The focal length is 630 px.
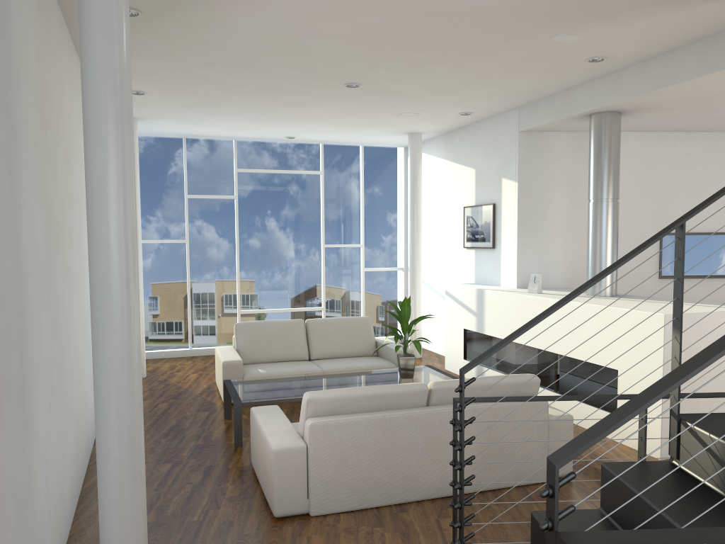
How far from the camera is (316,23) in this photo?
3.28 metres

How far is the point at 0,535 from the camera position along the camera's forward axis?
1.56 metres

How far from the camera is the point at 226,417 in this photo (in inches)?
178

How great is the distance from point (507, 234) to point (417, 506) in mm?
3194

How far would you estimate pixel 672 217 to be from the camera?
218 inches

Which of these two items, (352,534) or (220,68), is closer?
(352,534)

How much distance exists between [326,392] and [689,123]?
398 cm

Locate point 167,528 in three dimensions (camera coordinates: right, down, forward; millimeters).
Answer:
(-870, 1069, 2800)

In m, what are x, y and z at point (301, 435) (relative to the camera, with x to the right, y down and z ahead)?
(-0.29, 0.71, 3.01)

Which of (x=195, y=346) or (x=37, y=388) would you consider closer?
(x=37, y=388)

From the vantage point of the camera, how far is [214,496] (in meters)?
3.15

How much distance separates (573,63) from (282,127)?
308 centimetres

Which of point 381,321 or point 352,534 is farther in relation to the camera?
point 381,321

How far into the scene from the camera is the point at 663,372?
11.7 ft

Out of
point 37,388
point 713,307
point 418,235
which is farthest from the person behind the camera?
point 418,235

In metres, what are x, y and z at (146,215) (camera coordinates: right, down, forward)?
(-2.34, -0.79, 6.80)

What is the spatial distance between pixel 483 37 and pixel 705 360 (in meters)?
2.78

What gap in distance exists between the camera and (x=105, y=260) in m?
1.93

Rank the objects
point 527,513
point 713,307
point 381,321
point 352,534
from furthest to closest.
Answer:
1. point 381,321
2. point 713,307
3. point 527,513
4. point 352,534

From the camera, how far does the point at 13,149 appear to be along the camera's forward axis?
187cm

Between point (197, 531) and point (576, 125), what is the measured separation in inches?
164

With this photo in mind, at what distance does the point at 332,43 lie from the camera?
11.8 feet

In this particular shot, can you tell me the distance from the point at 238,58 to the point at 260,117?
186 centimetres
